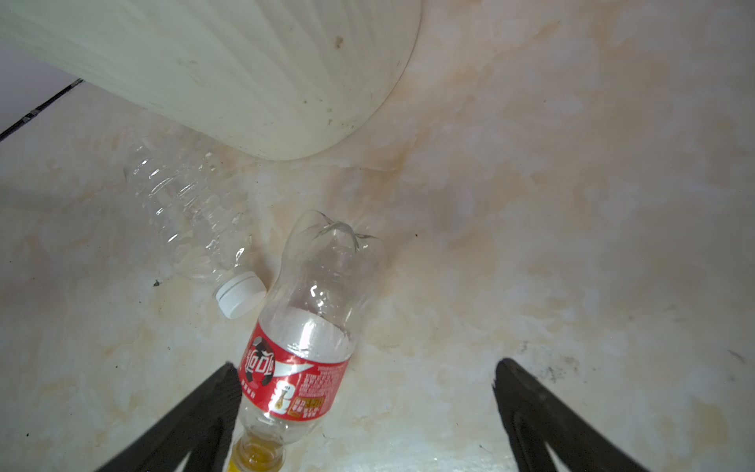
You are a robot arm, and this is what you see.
Work out how far the gripper fingertips are from the cream ribbed bin located at (244, 61). Report lengths in millimeters. Leave out the unit.
Answer: 132
Give the along-axis distance from the fingertip plane to the white cap located at (242, 295). Report lengths in millimeters. Leave out the unit.
Answer: 87
Which way, and how far, should the hand shift sideways to be centered on the white cap located at (242, 295)? Report lengths in millimeters. Leave out the unit. Positive means right.
Answer: -87
